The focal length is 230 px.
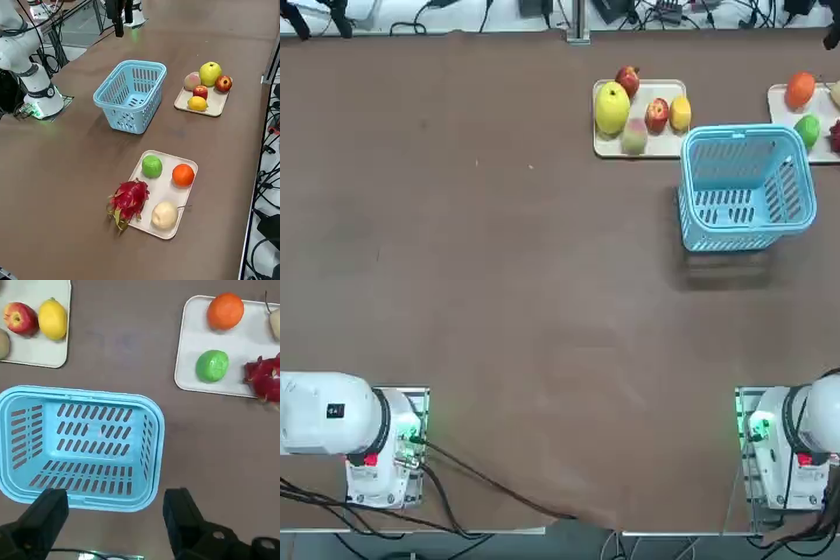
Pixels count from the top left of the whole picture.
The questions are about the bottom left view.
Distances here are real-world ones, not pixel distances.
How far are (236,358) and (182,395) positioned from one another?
0.522 feet

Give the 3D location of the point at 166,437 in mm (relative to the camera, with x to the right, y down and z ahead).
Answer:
(69, 45, 598)

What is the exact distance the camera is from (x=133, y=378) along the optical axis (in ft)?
1.864

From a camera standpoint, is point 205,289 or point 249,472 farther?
point 249,472

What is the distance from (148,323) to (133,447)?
0.315m

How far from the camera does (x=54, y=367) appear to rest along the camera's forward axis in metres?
0.556

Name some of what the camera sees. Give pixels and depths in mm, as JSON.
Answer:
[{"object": "lemon", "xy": [52, 319], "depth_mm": 485}, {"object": "red apple", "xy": [21, 319], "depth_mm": 485}, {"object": "tray", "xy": [191, 337], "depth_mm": 549}, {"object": "basket", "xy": [78, 449], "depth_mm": 606}, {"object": "dragon fruit", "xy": [278, 380], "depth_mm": 488}, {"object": "green apple", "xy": [212, 365], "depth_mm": 499}]

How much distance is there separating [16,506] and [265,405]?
29.05 inches

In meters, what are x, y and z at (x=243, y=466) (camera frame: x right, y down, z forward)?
(0.280, 0.126, 0.617)

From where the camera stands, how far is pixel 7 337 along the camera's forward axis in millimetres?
529

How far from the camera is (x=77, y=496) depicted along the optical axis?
1.488 ft

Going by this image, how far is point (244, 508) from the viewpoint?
642mm

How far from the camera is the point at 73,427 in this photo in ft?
1.944

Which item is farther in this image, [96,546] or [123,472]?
[96,546]

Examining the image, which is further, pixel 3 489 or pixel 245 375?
pixel 245 375

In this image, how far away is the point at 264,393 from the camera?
512 mm

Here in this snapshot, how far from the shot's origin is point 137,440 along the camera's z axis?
59.9 cm

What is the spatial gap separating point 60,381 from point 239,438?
1.595 feet
